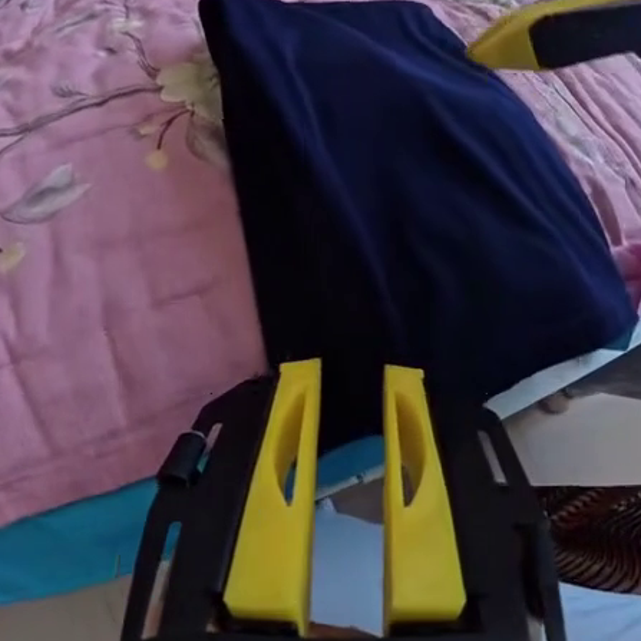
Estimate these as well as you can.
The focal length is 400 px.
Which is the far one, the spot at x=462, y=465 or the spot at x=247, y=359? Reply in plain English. It's the spot at x=247, y=359.
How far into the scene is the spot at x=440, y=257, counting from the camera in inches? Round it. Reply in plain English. Its depth is about 8 inches.
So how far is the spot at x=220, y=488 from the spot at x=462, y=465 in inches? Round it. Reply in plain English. Roughly 2 inches in a straight line.
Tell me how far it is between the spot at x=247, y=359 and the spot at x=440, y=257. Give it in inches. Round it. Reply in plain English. The distance is about 5 inches.
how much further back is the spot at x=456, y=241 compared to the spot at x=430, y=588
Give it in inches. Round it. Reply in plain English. The spot at x=456, y=241 is 6 inches farther back.
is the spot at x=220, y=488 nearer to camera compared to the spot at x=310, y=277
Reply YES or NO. YES
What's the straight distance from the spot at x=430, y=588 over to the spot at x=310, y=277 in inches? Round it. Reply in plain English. I get 6 inches.
